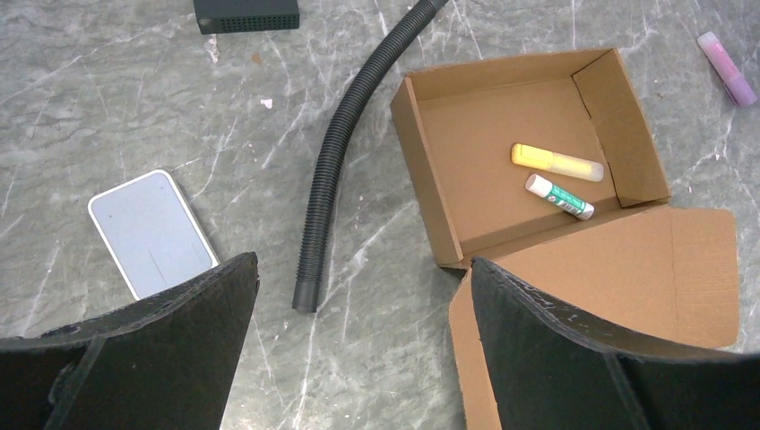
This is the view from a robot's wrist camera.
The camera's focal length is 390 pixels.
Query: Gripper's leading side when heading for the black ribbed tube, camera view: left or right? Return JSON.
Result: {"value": "left"}
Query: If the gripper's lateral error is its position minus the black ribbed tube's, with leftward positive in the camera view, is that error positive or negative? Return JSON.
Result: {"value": "negative"}
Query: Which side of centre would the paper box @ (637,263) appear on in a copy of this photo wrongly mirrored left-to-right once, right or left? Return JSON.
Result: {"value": "left"}
